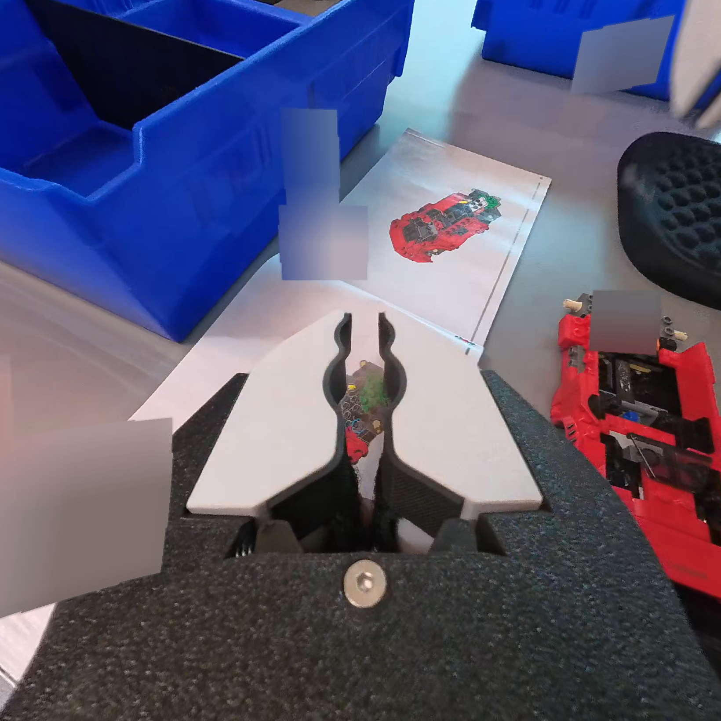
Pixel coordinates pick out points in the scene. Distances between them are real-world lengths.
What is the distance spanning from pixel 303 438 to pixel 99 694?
1.74 inches

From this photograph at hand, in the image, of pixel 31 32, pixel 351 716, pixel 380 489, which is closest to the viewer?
pixel 351 716

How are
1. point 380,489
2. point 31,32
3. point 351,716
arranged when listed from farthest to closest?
1. point 31,32
2. point 380,489
3. point 351,716

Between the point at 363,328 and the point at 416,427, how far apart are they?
109mm

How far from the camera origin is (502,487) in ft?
0.22

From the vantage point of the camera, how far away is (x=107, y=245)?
115 millimetres

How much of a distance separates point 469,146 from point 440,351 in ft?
0.87

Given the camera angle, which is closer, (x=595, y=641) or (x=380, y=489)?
(x=595, y=641)

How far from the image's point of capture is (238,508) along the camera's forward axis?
6.6cm

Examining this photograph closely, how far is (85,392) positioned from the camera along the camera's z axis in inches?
6.65

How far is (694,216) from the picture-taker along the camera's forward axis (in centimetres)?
23.2

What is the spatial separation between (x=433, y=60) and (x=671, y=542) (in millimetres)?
464

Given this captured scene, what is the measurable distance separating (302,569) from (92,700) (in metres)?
0.03

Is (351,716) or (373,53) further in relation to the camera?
(373,53)

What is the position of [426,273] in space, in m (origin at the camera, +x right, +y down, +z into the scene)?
(0.041, -0.054, 0.214)

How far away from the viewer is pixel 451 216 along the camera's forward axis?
0.794 ft

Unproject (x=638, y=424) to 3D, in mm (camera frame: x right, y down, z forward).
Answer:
(124, 28, 159)

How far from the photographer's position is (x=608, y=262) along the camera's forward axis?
0.23 m

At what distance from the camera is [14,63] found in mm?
213

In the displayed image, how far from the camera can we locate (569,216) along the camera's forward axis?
0.821 ft

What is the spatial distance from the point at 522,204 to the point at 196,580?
286 millimetres

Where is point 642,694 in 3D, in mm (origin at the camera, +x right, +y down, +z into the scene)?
(32, 38, 42)
